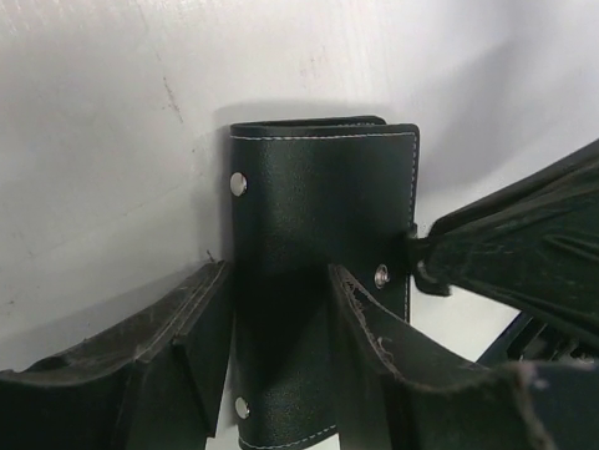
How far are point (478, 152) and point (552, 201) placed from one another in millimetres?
103

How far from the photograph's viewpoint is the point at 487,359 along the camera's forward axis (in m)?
0.281

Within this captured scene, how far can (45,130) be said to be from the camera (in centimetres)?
11.2

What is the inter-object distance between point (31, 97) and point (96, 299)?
0.053 meters

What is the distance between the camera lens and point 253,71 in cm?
14.4

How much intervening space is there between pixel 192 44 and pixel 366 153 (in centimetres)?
6.1

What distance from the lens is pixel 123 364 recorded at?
69 mm

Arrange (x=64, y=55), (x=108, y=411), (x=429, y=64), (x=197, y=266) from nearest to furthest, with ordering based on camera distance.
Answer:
(x=108, y=411) < (x=64, y=55) < (x=197, y=266) < (x=429, y=64)

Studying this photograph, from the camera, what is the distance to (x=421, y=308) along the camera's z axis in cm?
23.0

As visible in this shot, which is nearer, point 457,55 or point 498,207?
point 498,207

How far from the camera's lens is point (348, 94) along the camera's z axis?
6.72 inches

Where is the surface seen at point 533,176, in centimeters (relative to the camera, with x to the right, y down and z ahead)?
(7.3, -1.5, 15.2)

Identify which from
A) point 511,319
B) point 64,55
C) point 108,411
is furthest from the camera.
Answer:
point 511,319

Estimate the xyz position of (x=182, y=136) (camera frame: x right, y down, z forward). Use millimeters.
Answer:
(-33, -25, 134)

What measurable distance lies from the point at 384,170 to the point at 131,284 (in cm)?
8.5

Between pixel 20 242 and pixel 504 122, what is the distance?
219 mm

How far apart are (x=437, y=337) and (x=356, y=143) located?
0.443ft

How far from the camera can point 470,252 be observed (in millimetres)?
147

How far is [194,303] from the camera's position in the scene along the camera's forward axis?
0.105 meters

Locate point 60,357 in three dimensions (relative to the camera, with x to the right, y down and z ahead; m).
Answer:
(-0.037, 0.020, 0.075)

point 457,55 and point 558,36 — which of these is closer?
point 457,55

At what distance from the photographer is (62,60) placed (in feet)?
0.365
